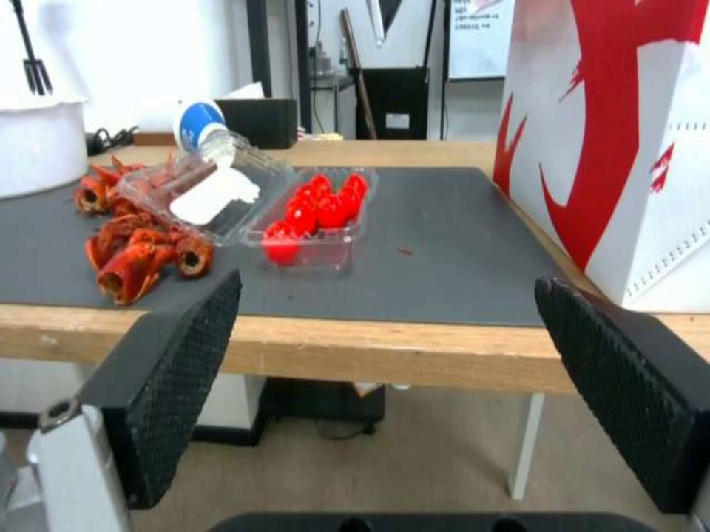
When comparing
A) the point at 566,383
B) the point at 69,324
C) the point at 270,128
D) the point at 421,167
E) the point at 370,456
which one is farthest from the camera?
the point at 370,456

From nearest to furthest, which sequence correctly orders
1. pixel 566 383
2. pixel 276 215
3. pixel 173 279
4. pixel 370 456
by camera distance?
pixel 566 383
pixel 173 279
pixel 276 215
pixel 370 456

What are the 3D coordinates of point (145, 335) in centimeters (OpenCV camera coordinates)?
(-4.8, 1.2, 8.2)

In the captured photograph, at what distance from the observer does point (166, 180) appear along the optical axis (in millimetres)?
344

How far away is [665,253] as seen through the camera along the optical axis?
23.3 cm

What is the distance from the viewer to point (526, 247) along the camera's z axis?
13.35 inches

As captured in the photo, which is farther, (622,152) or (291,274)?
(291,274)

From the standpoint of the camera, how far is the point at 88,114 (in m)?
0.877

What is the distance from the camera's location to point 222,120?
0.635 m

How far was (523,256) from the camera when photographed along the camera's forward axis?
1.066ft

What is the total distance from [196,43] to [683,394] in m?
0.917

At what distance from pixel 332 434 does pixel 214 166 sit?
957 mm

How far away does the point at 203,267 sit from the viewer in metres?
0.300

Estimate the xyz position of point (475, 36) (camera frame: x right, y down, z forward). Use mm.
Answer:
(784, -1137, 2346)

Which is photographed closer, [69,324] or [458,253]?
[69,324]

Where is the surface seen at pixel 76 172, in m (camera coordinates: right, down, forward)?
(-0.436, -0.111, 0.557)

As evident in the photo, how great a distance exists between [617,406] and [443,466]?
45.31 inches

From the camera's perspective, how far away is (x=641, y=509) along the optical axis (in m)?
1.011

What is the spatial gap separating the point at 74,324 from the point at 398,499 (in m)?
0.971

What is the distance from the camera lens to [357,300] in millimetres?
274

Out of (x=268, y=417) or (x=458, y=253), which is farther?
(x=268, y=417)

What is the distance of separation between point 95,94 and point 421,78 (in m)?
2.132

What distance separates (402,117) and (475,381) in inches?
103.38
